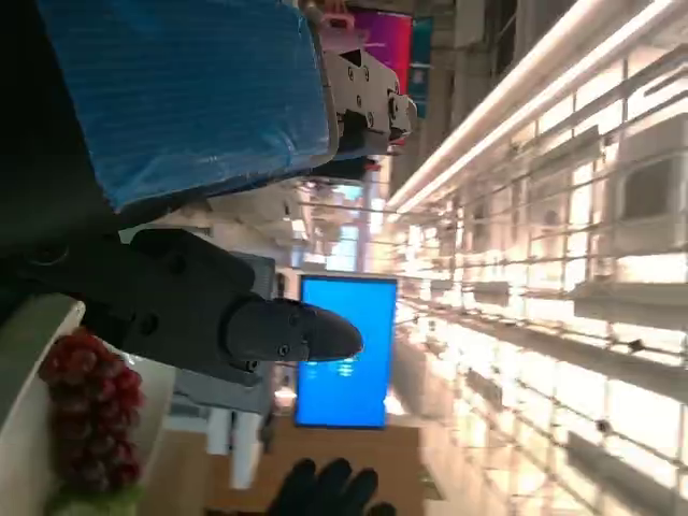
Operator: At what distance from the camera does the spot at (356, 409) appear?
Robot: Around 151 cm.
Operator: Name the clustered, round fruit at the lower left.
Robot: a bunch of grapes
Operator: Distance of the spot at (218, 441) from the lens?
Robot: Depth: 127 cm.
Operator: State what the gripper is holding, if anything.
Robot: It doesn't appear to be holding anything.
Operator: closest to cam between the spot at (384, 377) and the grapes near (97, 409)?
Robot: Going with the grapes near (97, 409).
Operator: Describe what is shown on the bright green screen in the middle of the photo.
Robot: The bright screen is blue, not green.
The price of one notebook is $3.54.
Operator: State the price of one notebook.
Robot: One notebook costs $3.54.
